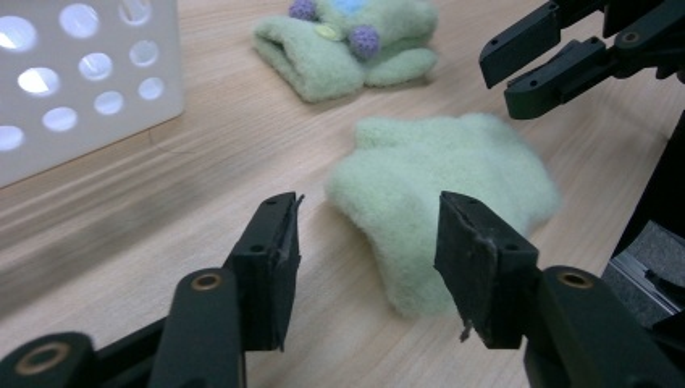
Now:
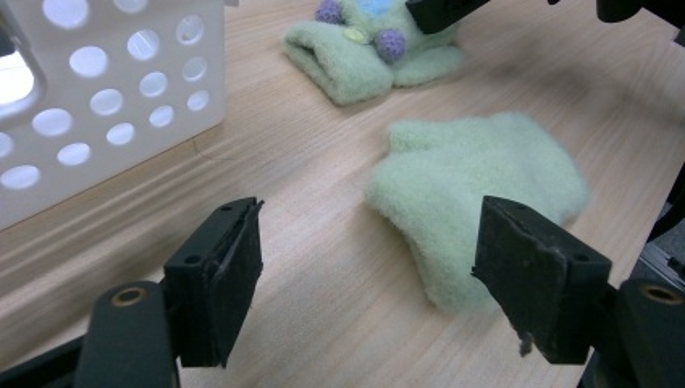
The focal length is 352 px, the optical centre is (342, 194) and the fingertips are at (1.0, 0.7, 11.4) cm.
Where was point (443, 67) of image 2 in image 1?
[417, 68]
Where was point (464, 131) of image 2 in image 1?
[433, 130]
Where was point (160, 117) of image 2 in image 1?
[107, 104]
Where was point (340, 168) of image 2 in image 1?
[304, 166]
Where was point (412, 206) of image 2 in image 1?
[372, 203]
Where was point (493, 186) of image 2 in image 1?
[459, 186]
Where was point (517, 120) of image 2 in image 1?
[488, 121]
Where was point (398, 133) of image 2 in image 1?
[364, 129]
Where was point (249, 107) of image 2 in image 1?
[212, 101]
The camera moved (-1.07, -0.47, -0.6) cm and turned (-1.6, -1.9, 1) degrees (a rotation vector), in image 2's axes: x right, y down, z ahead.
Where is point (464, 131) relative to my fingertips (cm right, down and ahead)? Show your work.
Same point in image 1: (433, 130)
Lens distortion: small
Without the rotation = (433, 130) rotated by (1.6, 1.9, -1) degrees = (445, 117)
Disparity in x = 445 - 464 = -19 px
Pixels from centre = 445 - 342 = 103 px
Depth = (focal length × move right - pixels from centre × move ahead) / disparity = (352 × (-1.07) - 103 × (-0.6)) / (-19) = (-376.64 - (-61.8)) / (-19) = -314.84 / (-19) = 16.6 cm
Right of the camera = (x - centre x) × depth / focal length = (464 - 342) × 16.6 / 352 = 5.8 cm
Down from the camera = (y - centre y) × depth / focal length = (131 - 194) × 16.6 / 352 = -3.0 cm
From the fingertips = (right, down, depth) - fingertips = (5.8, -3.0, 16.6) - (1.0, 0.7, 11.4) = (4.8, -3.7, 5.2) cm
If I closed now, would that point be between the fingertips? no
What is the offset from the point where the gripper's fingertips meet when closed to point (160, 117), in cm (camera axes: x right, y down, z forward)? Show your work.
Same point in image 1: (107, 104)
Lens distortion: small
Without the rotation = (107, 104) rotated by (1.6, 1.9, -1) degrees = (120, 99)
Disparity in x = 120 - 160 = -40 px
Pixels from centre = 120 - 342 = -222 px
Depth = (focal length × move right - pixels from centre × move ahead) / disparity = (352 × (-1.07) - (-222) × (-0.6)) / (-40) = (-376.64 - 133.2) / (-40) = -509.84 / (-40) = 12.7 cm
Right of the camera = (x - centre x) × depth / focal length = (160 - 342) × 12.7 / 352 = -6.6 cm
Down from the camera = (y - centre y) × depth / focal length = (117 - 194) × 12.7 / 352 = -2.8 cm
From the fingertips = (right, down, depth) - fingertips = (-6.6, -2.8, 12.7) - (1.0, 0.7, 11.4) = (-7.6, -3.5, 1.3) cm
If I closed now, would that point be between the fingertips? no
